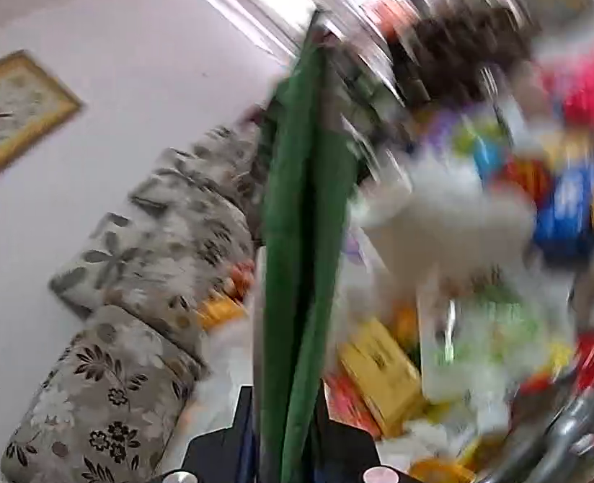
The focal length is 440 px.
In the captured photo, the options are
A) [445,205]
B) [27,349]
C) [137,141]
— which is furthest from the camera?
[137,141]

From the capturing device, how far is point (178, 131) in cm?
254.5

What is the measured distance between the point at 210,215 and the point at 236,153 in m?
0.557

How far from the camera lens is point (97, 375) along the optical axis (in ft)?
4.388

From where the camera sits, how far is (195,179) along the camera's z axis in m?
2.233

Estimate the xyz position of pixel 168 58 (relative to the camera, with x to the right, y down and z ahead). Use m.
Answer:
(-0.882, -1.300, 2.851)

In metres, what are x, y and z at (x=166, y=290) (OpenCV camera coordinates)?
(-0.508, 0.184, 1.674)

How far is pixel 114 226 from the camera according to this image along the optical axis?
1.851m

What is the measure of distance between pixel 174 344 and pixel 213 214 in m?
0.718

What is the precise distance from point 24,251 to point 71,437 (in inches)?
32.34

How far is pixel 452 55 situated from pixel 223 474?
1.914ft

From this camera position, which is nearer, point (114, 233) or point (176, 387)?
point (176, 387)

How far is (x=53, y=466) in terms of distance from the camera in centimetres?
108.6

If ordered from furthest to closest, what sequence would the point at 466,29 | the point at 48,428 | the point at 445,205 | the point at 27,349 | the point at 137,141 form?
the point at 137,141 → the point at 27,349 → the point at 48,428 → the point at 466,29 → the point at 445,205

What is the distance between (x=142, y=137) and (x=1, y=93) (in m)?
0.841

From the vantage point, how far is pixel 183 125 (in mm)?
2600

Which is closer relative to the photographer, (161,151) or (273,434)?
(273,434)

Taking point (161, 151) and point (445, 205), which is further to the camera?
point (161, 151)

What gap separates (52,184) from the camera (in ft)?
5.955

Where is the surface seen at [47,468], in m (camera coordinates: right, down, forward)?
(-0.762, 0.675, 1.070)

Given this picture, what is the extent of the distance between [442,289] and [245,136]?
2474 millimetres

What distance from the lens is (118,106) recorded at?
2.328m

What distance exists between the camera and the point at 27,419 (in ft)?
3.716
